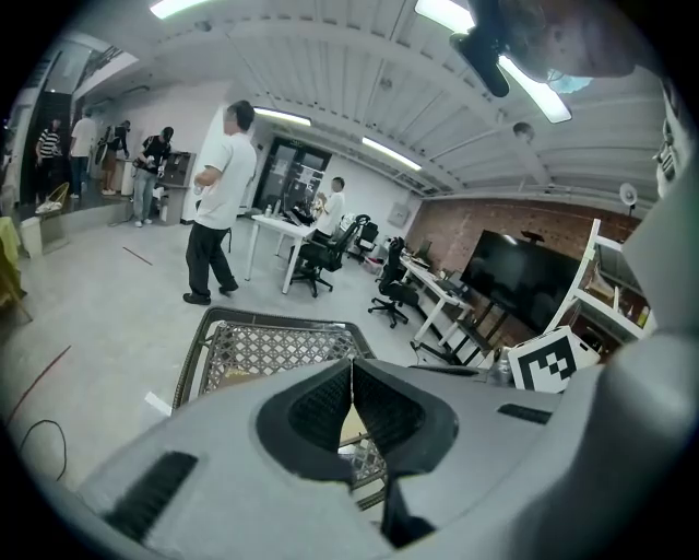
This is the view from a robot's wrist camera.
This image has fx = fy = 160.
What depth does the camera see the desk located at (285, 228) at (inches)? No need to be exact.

63 in

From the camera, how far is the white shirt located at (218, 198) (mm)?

853 mm

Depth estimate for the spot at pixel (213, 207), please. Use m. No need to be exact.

0.86 m

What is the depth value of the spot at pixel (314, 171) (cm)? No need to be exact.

441 cm

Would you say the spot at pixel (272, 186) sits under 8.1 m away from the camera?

Yes

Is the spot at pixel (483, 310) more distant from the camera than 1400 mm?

Yes

